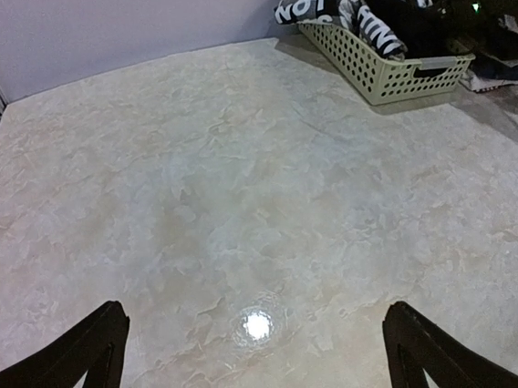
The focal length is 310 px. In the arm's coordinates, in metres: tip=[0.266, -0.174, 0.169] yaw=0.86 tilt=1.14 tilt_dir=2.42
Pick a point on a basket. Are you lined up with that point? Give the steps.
Basket: at (382, 80)
Where the gripper would land, going straight down: (250, 362)
Offset right in the picture ≈ 0.172 m
Offset up in the picture ≈ 0.315 m
Picture right, in the arm's axes = (cos(yaw), sin(yaw)) = (cos(0.86), sin(0.86)) = (0.652, 0.758)
Picture up, in the arm's axes = (-sin(yaw), cos(yaw)) = (-0.758, 0.652)
Move = offset right × picture right + offset up × picture up = 0.172 × (0.652, 0.758) + 0.315 × (-0.758, 0.652) = (-0.127, 0.336) m
Goal = tip + move = (0.266, -0.174) + (-0.127, 0.336) = (0.139, 0.162) m
Length of the move = √((-0.127)² + 0.336²) = 0.359 m
Lined up (within 0.02 m)? 0.359 ≥ 0.02, so no
